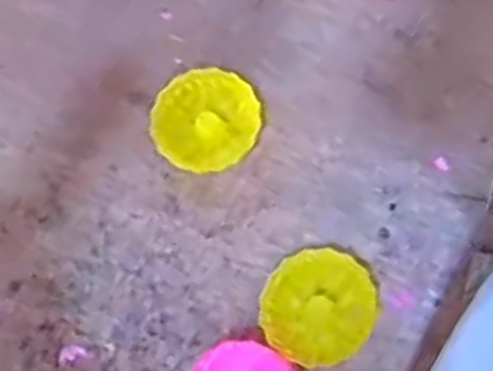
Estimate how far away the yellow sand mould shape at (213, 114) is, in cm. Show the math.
Edges: (149, 120), (264, 120)
Real size ~ 6.8 cm
Size in the image = 264 - 149 = 115 px
Focal length ~ 920 px
Distance = focal length * real size / size in the image = 920 * 6.8 / 115 = 54.4 cm
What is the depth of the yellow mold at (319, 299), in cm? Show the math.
Edges: (320, 244), (319, 368)
Real size ~ 6.8 cm
Size in the image = sqrt((320 - 319)**2 + (368 - 244)**2) = 124 px
Distance = focal length * real size / size in the image = 920 * 6.8 / 124 = 50.5 cm
